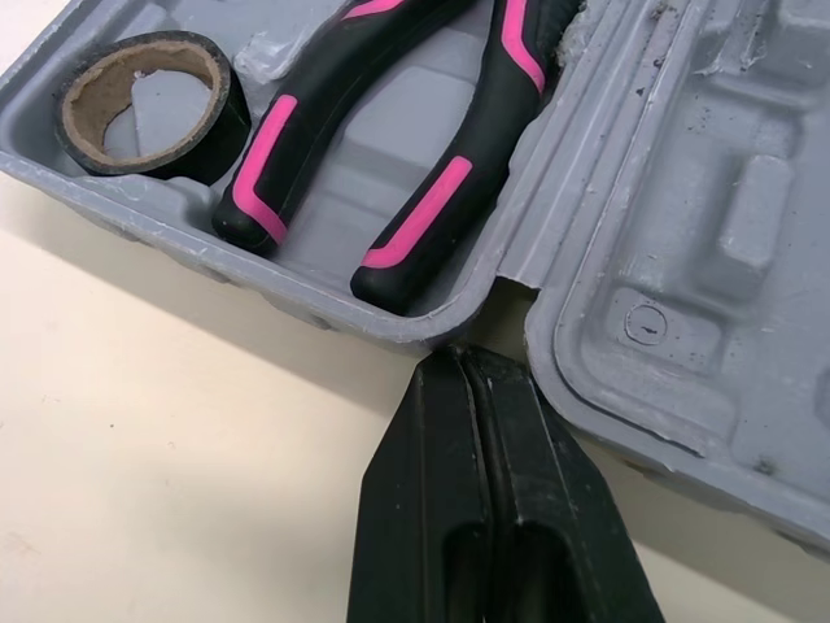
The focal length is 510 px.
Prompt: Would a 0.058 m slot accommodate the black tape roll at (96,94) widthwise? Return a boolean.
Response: true

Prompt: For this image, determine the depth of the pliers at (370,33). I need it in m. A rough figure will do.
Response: I'd say 0.11 m.

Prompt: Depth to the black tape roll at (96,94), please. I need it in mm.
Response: It's about 121 mm away.

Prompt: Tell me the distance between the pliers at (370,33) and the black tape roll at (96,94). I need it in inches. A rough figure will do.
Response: Somewhere around 3 in.

